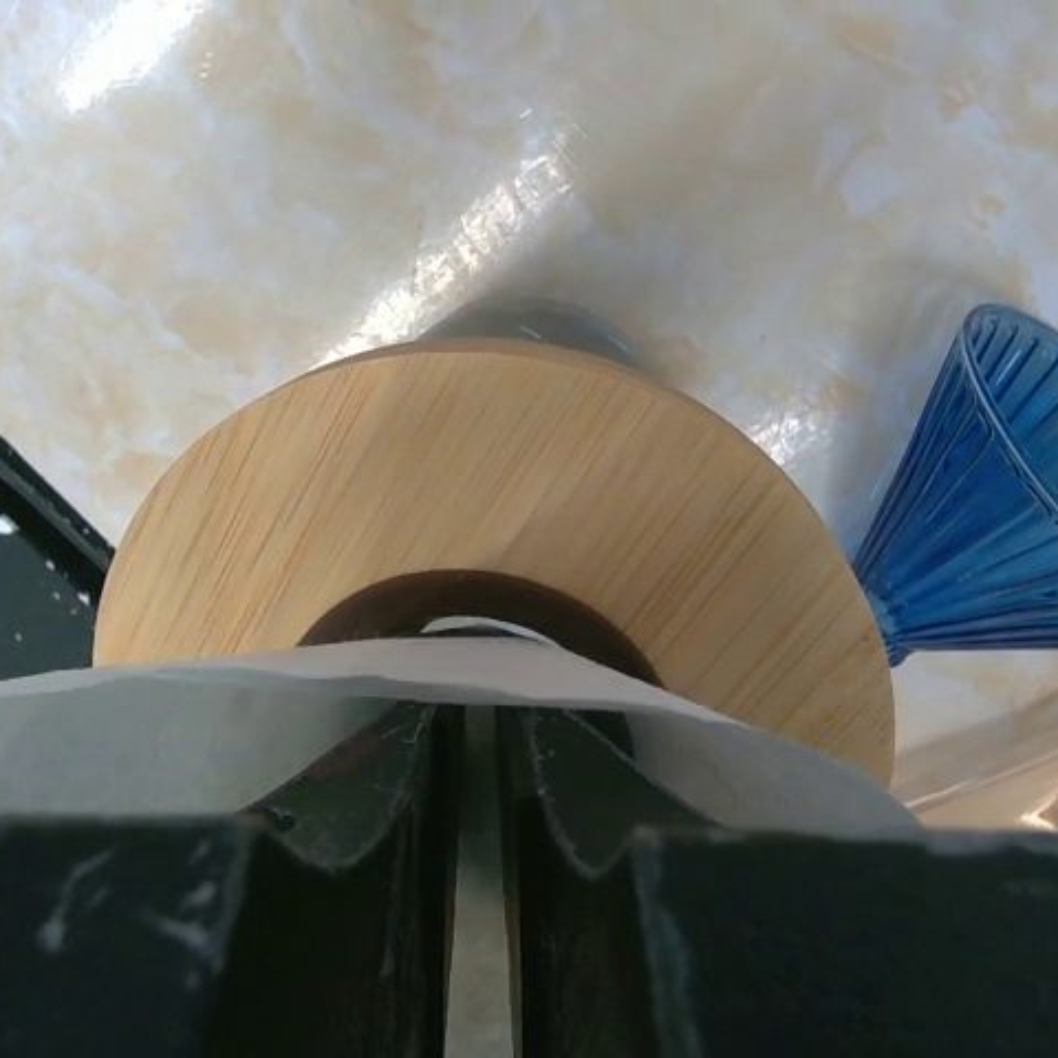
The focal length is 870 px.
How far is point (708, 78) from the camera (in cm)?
21.6
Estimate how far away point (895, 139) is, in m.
0.22
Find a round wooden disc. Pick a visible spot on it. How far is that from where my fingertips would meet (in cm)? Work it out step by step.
Where the fingertips would meet: pixel (480, 653), depth: about 14.9 cm
Round wooden disc: pixel (543, 463), depth: about 11.0 cm
Forward = object depth - fingertip depth = 11.0 - 14.9 = -3.9 cm
Right of the fingertips: about 0.9 cm
Down from the fingertips: about -2.9 cm
Distance = sqrt(forward^2 + right^2 + down^2) = sqrt((-3.9)^2 + 0.9^2 + (-2.9)^2) = 4.9 cm
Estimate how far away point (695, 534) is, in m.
0.11
